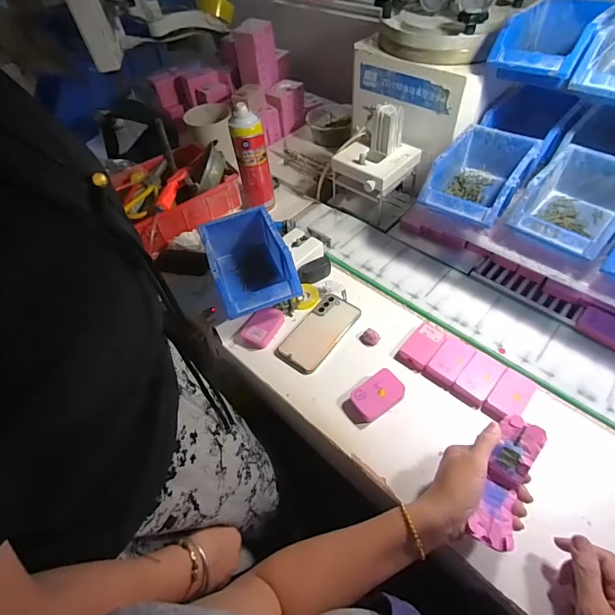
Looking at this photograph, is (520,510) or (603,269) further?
(603,269)

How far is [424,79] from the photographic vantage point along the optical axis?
2.154 feet

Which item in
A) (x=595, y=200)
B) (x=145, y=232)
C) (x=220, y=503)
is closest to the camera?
(x=220, y=503)

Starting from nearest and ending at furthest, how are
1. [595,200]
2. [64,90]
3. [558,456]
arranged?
1. [558,456]
2. [595,200]
3. [64,90]

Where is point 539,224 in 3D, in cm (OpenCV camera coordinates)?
(32.5, -11.6, 51.9)

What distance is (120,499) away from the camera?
0.31 metres

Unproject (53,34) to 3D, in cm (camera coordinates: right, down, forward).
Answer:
(-86.5, -93.0, 126.3)

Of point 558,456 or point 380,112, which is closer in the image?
point 558,456

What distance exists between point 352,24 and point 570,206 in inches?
29.40

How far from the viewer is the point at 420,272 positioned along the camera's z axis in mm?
665

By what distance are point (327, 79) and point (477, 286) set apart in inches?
32.09

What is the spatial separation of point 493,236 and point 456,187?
0.379 feet

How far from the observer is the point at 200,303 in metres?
0.67

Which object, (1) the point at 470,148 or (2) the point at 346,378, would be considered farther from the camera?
(1) the point at 470,148

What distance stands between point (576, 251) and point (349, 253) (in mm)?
352

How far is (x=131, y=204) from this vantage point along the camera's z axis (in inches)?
29.75

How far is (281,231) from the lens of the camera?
0.75 meters

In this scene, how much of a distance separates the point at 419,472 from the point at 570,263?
35.1 cm

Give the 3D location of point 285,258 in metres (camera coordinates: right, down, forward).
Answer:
(-0.034, -0.076, 0.570)

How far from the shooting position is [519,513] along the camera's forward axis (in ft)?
1.25

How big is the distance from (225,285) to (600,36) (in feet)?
2.15

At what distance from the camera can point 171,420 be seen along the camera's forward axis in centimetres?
37.2

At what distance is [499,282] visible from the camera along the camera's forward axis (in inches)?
25.67
